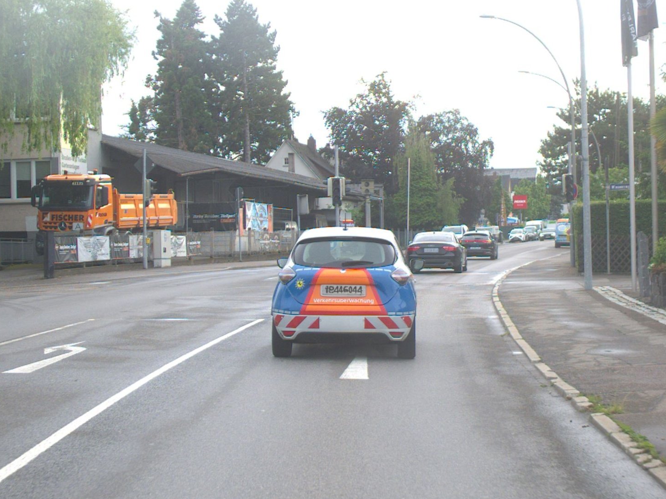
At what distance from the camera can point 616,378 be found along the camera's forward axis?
1492cm

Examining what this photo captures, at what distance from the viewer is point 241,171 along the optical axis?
77.6 m

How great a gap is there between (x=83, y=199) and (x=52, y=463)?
4693 cm

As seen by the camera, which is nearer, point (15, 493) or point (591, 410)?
point (15, 493)

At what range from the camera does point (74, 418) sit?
12.0 m

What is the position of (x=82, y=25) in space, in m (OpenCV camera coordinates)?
(-7.67, -6.84, 48.06)

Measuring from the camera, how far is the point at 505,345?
1987cm

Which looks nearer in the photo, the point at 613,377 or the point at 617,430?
the point at 617,430

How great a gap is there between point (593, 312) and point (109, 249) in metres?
28.8

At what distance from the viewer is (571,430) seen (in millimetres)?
11734

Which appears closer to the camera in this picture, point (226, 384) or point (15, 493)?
point (15, 493)

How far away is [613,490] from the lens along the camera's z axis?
356 inches

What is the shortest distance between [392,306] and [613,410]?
5227 mm

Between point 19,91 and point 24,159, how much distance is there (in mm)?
15074

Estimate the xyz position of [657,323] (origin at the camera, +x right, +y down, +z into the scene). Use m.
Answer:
(4.62, 1.05, 22.46)

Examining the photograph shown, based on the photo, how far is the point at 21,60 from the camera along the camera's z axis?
48616 mm

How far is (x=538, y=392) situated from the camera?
14.4 metres

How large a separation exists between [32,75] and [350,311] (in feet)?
108

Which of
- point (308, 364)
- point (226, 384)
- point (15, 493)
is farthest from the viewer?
point (308, 364)

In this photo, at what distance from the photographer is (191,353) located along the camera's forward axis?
58.9 feet

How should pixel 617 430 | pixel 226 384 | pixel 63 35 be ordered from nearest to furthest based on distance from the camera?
1. pixel 617 430
2. pixel 226 384
3. pixel 63 35

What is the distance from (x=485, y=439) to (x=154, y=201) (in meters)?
49.3

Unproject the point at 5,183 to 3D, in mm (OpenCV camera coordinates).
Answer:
(-13311, -2650, 63603)
